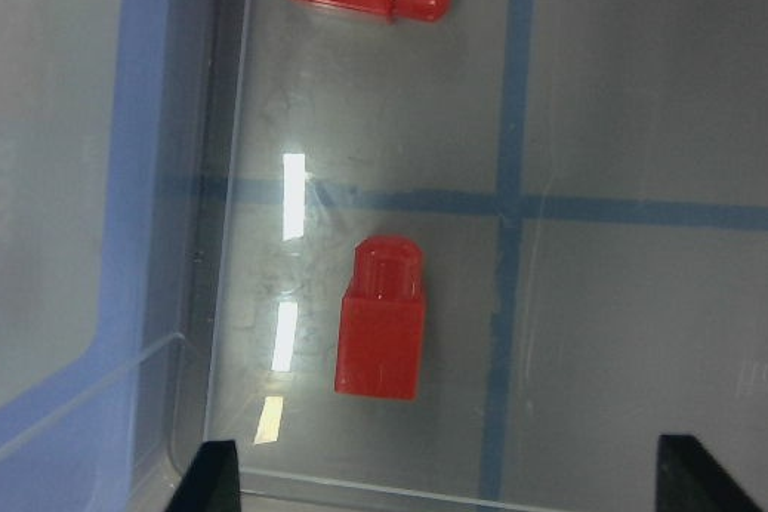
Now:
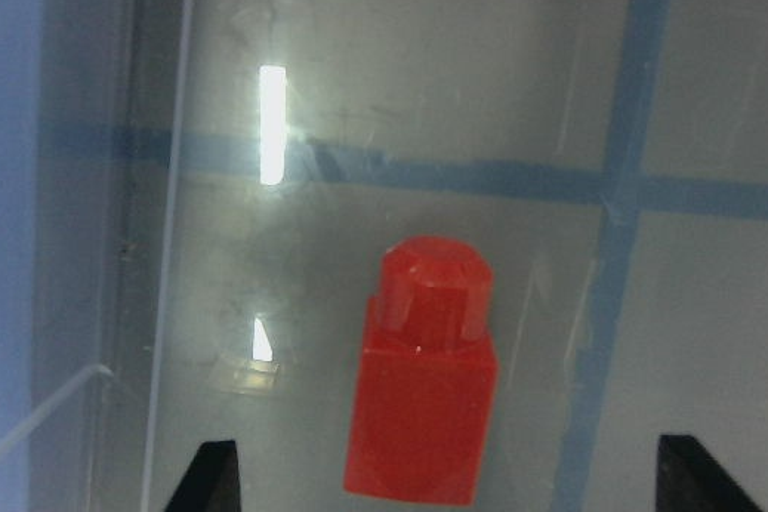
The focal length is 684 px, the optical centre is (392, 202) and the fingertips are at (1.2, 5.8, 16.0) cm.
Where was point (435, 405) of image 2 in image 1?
[388, 332]
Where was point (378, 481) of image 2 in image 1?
[355, 383]
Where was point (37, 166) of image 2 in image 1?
[153, 202]
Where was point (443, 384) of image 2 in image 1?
[393, 319]
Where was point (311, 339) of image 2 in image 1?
[315, 308]
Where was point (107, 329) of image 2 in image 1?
[184, 308]
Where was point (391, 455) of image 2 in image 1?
[363, 365]
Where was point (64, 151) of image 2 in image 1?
[167, 193]
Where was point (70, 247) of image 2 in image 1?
[165, 250]
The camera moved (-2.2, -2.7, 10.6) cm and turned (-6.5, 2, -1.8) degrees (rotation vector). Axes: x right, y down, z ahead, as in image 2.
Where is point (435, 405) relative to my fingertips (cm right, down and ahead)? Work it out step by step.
Same point in image 1: (388, 332)
Lens distortion: small
Corrected for the turn = (388, 332) rotated by (6.5, -2, 1.8) degrees = (362, 252)
Shift in y = 252 - 405 = -153 px
Pixels from centre = 252 - 202 = 50 px
Depth = (focal length * move down - pixels from centre * move ahead) / shift = (684 * (-2.7) - 50 * 10.6) / (-153) = (-1846.8 - 530) / (-153) = -2376.8 / (-153) = 15.5 cm
Right of the camera = (x - centre x) * depth / focal length = (435 - 392) * 15.5 / 684 = 1.0 cm
Down from the camera = (y - centre y) * depth / focal length = (405 - 202) * 15.5 / 684 = 4.6 cm
From the fingertips = (right, down, depth) - fingertips = (1.0, 4.6, 15.5) - (1.2, 5.8, 16.0) = (-0.2, -1.2, -0.5) cm
Is that point where the fingertips would close? maybe
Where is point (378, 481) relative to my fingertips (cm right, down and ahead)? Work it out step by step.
Same point in image 1: (355, 383)
Lens distortion: small
Corrected for the turn = (355, 383) rotated by (6.5, -2, 1.8) degrees = (328, 301)
Shift in y = 301 - 481 = -180 px
Pixels from centre = 301 - 202 = 99 px
Depth = (focal length * move down - pixels from centre * move ahead) / shift = (684 * (-2.7) - 99 * 10.6) / (-180) = (-1846.8 - 1049.4) / (-180) = -2896.2 / (-180) = 16.1 cm
Right of the camera = (x - centre x) * depth / focal length = (378 - 392) * 16.1 / 684 = -0.3 cm
Down from the camera = (y - centre y) * depth / focal length = (481 - 202) * 16.1 / 684 = 6.6 cm
From the fingertips = (right, down, depth) - fingertips = (-0.3, 6.6, 16.1) - (1.2, 5.8, 16.0) = (-1.5, 0.8, 0.1) cm
Is that point where the fingertips would close? yes
